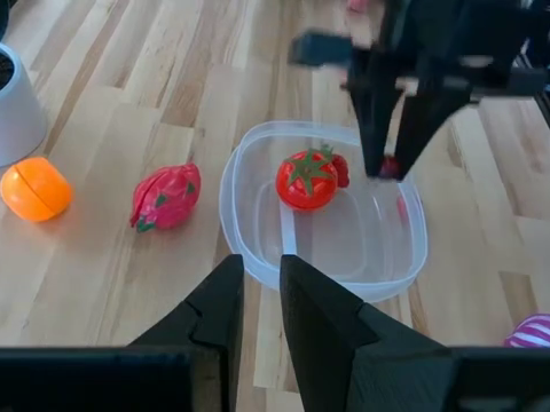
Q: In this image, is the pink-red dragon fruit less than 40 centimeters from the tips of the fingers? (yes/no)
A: Yes
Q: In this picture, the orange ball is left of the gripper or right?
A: Left
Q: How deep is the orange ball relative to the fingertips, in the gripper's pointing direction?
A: 18.1 centimeters
